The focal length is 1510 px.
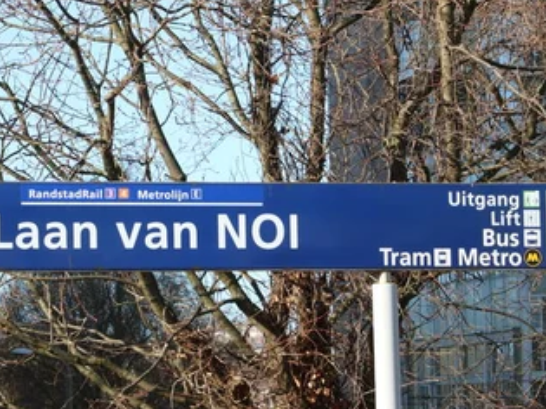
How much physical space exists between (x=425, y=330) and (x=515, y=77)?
7.46ft

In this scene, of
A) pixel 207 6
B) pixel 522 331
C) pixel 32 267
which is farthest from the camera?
pixel 522 331

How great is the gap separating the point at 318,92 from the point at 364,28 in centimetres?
135

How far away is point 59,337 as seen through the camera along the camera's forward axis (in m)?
10.4

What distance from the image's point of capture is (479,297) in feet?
39.9

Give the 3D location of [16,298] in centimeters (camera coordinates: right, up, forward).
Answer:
(-194, -71, 1135)

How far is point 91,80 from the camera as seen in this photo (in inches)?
403

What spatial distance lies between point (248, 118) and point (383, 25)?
1.22m

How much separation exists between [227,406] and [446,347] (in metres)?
1.82

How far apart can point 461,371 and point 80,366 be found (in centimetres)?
273

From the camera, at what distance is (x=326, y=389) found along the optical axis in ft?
32.7

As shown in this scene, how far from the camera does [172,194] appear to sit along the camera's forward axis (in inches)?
237

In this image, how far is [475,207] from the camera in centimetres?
634

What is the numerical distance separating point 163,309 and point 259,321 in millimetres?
739

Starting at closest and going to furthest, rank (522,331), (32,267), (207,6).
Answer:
(32,267), (207,6), (522,331)

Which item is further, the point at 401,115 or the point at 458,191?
the point at 401,115

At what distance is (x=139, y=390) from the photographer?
11103 mm

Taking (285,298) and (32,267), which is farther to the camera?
(285,298)

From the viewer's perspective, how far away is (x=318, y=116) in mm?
10187

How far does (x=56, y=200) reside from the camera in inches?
235

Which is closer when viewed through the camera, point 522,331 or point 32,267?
point 32,267

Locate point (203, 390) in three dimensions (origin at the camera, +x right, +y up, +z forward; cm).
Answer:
(-46, -124, 1007)

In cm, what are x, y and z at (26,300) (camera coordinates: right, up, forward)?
(-183, -72, 1119)
